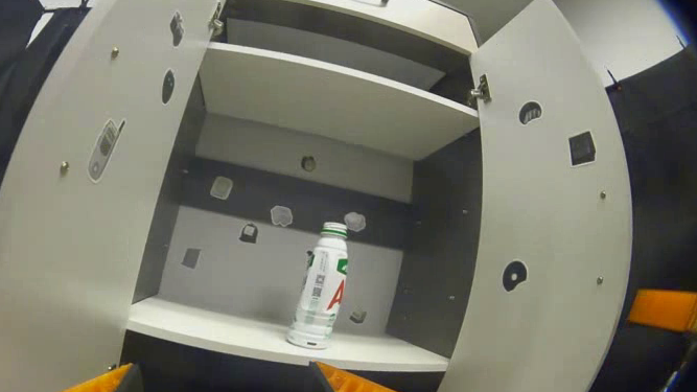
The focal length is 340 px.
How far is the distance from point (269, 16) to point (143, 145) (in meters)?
0.427

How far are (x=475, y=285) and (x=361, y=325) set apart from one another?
32.0cm

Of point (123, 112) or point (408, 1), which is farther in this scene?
point (408, 1)

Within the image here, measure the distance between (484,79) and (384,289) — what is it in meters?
0.514

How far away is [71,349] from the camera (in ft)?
0.539

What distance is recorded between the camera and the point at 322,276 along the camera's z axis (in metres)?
0.447

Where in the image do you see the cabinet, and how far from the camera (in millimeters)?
[339,15], 521 millimeters

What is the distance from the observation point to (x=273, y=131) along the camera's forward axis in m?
0.698

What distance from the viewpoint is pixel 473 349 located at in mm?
406

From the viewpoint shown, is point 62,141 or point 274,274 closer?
point 62,141

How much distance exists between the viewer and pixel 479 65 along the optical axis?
0.544 meters

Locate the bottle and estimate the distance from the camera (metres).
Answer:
(320, 285), 0.444 metres

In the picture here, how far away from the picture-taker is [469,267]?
1.646 feet

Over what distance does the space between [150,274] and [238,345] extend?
0.238 meters

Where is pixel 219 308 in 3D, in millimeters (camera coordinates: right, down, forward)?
(-245, 261, 598)

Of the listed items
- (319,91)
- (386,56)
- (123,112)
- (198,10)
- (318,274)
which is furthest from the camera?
(386,56)

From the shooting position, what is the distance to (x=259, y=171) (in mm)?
674

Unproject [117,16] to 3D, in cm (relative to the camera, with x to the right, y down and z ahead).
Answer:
(-13.7, -14.2, 15.2)

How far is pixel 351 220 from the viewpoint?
0.721 meters
